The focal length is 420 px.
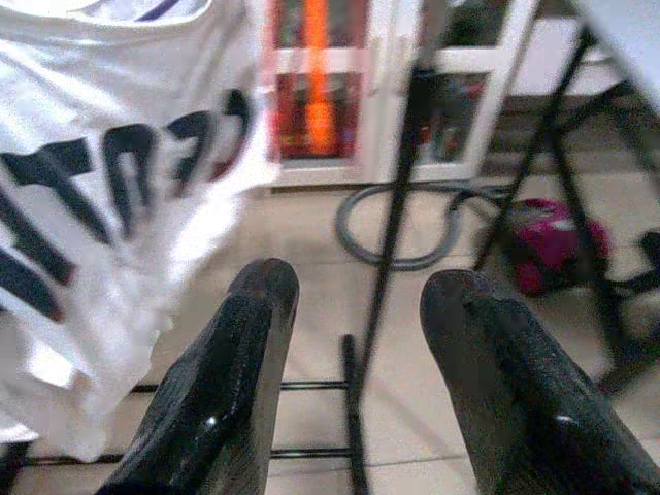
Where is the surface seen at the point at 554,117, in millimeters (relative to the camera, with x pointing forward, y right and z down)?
(757, 412, -229)

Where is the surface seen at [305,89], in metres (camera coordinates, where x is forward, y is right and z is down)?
(1.033, -0.057, -0.380)

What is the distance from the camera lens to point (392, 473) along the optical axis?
2.472ft

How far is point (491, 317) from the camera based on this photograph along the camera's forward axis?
7.2cm

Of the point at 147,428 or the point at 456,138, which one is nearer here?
the point at 147,428

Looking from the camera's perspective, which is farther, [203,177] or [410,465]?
[410,465]

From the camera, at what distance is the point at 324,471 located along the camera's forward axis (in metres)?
0.760

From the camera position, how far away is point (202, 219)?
0.499 metres

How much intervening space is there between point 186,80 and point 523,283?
0.864m

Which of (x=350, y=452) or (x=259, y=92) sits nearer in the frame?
(x=259, y=92)

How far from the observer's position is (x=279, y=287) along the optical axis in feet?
0.277

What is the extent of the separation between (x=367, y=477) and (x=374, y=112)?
2.682 ft

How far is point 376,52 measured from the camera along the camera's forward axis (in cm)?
95.5

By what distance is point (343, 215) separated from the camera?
45.44 inches

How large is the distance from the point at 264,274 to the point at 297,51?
0.956 metres

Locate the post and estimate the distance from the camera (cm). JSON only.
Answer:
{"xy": [397, 206], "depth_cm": 47.0}

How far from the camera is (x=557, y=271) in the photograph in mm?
913

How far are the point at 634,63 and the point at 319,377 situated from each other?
0.725 meters
